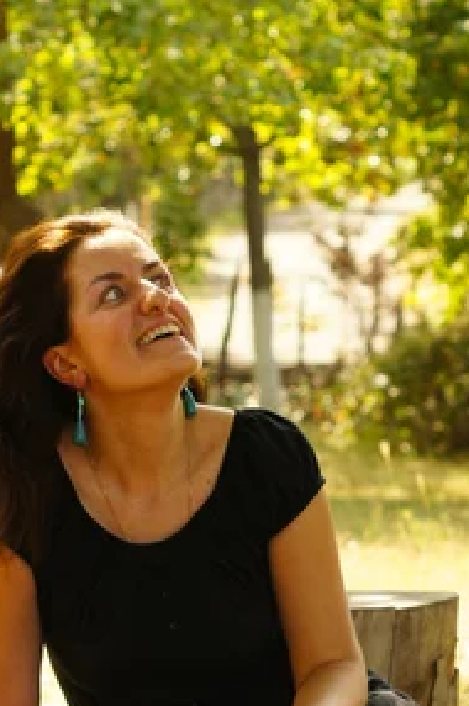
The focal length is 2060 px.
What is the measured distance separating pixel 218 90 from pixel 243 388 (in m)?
6.26

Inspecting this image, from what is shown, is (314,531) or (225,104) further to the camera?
(225,104)

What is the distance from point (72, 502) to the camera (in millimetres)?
4098

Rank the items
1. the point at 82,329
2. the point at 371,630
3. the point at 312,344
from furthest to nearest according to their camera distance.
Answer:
the point at 312,344
the point at 371,630
the point at 82,329

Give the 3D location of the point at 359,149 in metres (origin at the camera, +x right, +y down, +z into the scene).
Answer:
(0.97, -1.58, 16.15)

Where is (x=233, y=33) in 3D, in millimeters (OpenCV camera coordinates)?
(-7, -1822, 11867)

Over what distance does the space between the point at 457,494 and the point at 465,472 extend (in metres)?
1.58

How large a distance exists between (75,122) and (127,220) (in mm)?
11196

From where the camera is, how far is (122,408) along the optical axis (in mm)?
4114

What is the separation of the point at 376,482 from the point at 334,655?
9933 millimetres

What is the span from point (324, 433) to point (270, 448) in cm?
1311

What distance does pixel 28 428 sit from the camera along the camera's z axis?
415cm

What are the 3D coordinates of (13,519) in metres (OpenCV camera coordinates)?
(-0.44, 0.33, 4.07)

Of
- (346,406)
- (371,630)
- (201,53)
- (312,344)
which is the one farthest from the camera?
(312,344)

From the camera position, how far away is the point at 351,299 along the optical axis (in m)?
18.6

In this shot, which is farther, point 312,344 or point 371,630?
point 312,344

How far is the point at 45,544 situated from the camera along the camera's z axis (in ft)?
13.4

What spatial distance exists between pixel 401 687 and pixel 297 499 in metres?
1.08

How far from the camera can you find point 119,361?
3958 mm

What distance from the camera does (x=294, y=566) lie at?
4.02 meters

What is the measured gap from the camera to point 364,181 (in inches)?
647

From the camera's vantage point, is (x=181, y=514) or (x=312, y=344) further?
(x=312, y=344)

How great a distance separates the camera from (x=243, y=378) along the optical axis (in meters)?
18.8
